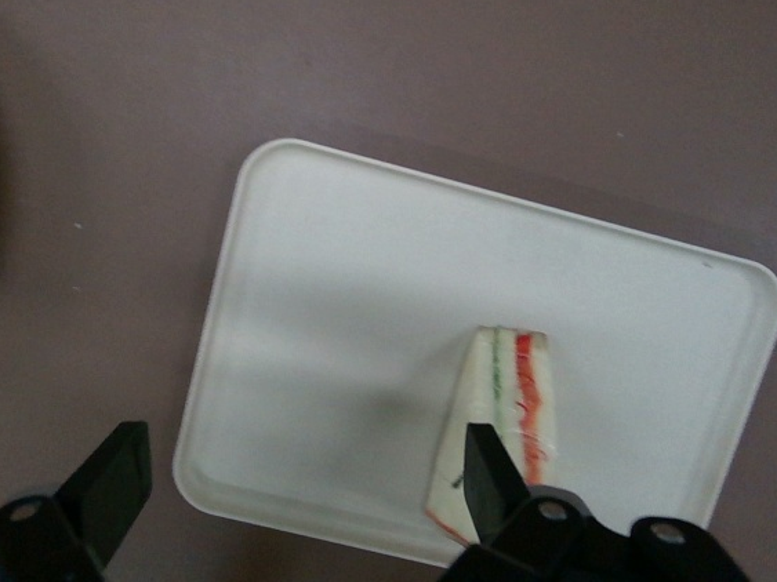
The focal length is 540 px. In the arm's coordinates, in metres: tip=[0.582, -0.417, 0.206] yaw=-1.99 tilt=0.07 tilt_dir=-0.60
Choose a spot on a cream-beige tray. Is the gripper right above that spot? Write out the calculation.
Cream-beige tray: at (334, 306)
Spot straight below the gripper: (328, 306)
Gap right in the image ≈ 0.004 m
Gap up in the image ≈ -0.001 m
Image right, in the arm's axes = (cos(yaw), sin(yaw)) = (cos(-1.99), sin(-1.99)) = (-0.407, -0.913)
Image up, in the arm's axes = (-sin(yaw), cos(yaw)) = (0.913, -0.407)
Move = gap right × image right + gap up × image up = 0.004 × (-0.407, -0.913) + (-0.001) × (0.913, -0.407) = (-0.003, -0.003) m
Target = tip + move = (0.582, -0.417) + (-0.003, -0.003) = (0.579, -0.420) m
Distance to move = √((-0.003)² + (-0.003)²) = 0.004 m
Lined up (within 0.02 m)? 0.004 < 0.02, so yes
